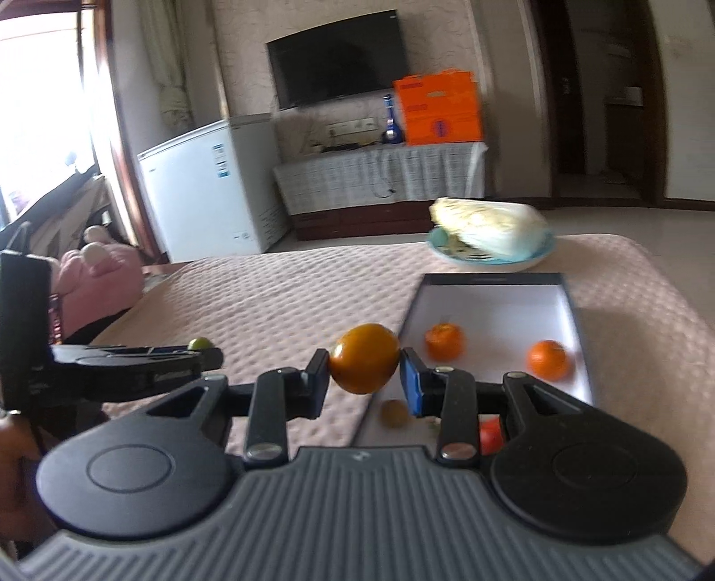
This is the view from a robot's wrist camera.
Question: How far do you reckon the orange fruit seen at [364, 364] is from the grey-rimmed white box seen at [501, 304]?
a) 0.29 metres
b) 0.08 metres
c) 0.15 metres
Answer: a

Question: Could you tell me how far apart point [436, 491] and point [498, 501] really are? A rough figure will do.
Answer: 0.01 metres.

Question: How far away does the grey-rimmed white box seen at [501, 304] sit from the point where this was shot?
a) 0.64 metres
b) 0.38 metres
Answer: b

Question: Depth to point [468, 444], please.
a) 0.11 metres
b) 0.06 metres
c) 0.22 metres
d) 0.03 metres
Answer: b

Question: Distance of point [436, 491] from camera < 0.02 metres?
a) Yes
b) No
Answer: b

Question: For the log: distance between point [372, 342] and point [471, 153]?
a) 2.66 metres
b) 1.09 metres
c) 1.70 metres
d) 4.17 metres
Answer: c

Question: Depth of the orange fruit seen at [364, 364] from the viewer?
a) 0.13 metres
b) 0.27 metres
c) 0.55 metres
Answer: a

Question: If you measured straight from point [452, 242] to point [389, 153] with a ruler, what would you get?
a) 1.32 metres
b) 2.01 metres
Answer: a

